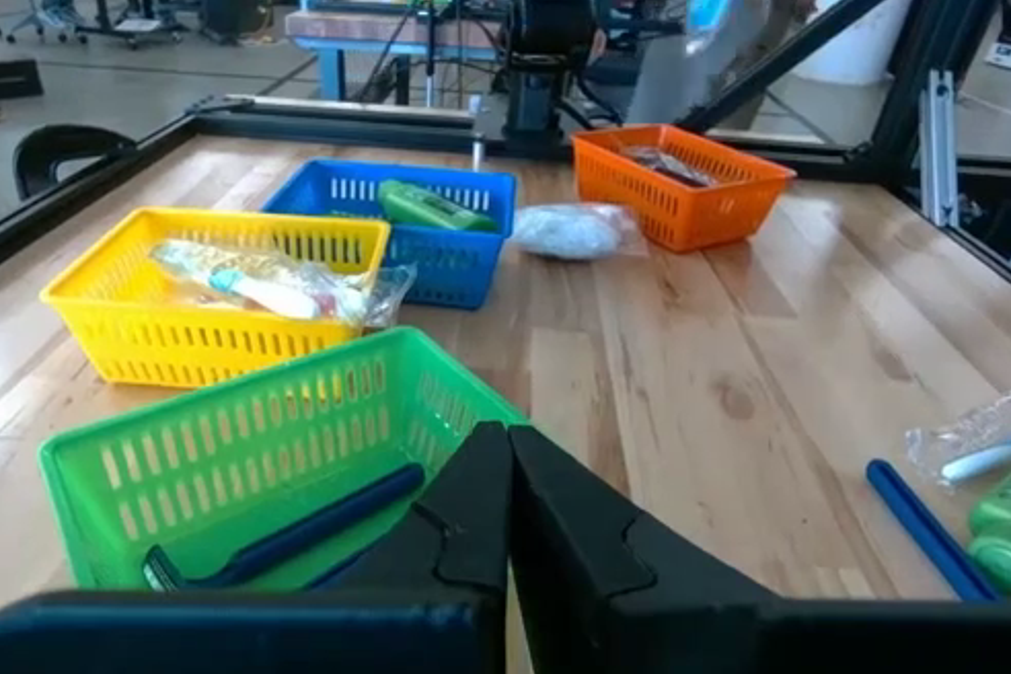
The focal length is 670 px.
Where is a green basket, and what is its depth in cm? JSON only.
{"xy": [190, 475], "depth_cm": 25.7}
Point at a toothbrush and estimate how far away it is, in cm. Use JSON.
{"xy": [981, 461], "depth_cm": 31.5}
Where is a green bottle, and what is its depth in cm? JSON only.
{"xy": [420, 208], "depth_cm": 43.5}
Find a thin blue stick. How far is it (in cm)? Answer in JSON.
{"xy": [929, 537], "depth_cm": 27.2}
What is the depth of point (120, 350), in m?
0.333
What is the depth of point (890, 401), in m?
0.364
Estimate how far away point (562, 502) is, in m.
0.076
